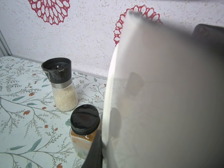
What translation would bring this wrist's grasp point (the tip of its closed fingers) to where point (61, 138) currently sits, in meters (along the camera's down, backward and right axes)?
(0.068, -0.119, -0.112)

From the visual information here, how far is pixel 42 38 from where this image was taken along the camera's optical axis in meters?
0.448

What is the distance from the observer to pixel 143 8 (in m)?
0.291

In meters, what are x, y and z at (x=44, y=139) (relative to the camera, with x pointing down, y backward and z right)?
(0.117, -0.209, -0.152)

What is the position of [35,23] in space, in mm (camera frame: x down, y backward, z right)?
(-262, -414, -352)

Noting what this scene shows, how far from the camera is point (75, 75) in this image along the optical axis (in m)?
0.410

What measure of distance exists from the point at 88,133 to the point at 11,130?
225 millimetres

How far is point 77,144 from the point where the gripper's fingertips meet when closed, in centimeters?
8.9

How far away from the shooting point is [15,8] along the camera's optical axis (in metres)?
0.400

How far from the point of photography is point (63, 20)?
14.83 inches

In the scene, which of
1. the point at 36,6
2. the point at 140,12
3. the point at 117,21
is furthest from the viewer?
the point at 36,6

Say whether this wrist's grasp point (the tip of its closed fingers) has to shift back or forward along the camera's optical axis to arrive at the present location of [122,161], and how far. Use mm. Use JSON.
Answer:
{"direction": "back", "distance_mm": 36}

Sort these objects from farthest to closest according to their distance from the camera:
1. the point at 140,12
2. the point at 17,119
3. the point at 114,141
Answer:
the point at 140,12, the point at 17,119, the point at 114,141

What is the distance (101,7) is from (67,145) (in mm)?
396

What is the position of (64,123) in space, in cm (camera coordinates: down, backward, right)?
(9.6, -24.2, -12.4)

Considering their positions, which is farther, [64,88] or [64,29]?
[64,29]

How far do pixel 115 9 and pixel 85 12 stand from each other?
11.3cm

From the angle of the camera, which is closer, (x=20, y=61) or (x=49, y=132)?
(x=49, y=132)

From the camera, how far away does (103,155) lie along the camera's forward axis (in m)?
0.074

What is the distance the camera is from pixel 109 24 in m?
0.343

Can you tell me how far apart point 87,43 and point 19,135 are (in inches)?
13.79

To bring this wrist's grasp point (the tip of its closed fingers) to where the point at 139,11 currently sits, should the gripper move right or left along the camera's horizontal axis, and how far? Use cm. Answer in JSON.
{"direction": "right", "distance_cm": 9.2}

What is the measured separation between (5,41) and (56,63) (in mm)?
605

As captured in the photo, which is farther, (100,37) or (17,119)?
(100,37)

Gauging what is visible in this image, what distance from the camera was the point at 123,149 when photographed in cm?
6.9

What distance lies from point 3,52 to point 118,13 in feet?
2.335

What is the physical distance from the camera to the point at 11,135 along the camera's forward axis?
21.0 cm
